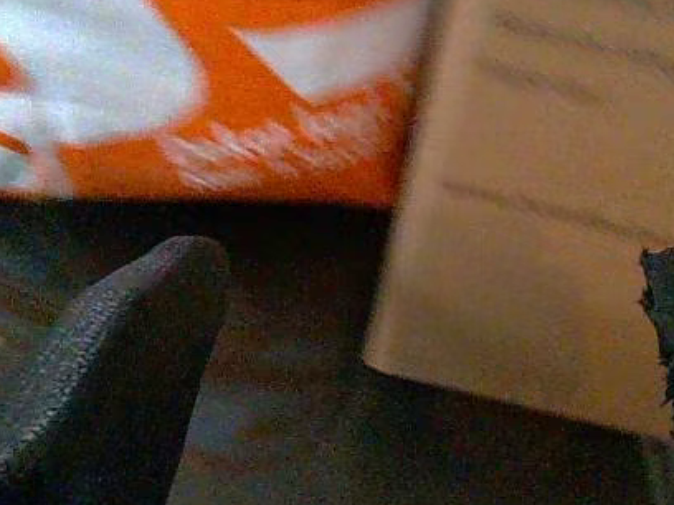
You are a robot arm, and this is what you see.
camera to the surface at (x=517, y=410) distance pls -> 30.8 centimetres.
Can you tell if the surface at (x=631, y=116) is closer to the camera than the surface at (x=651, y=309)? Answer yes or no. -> No.
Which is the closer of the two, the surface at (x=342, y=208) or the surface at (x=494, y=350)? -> The surface at (x=494, y=350).
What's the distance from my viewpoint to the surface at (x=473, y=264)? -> 24.4 centimetres.
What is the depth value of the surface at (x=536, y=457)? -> 29.4 centimetres.
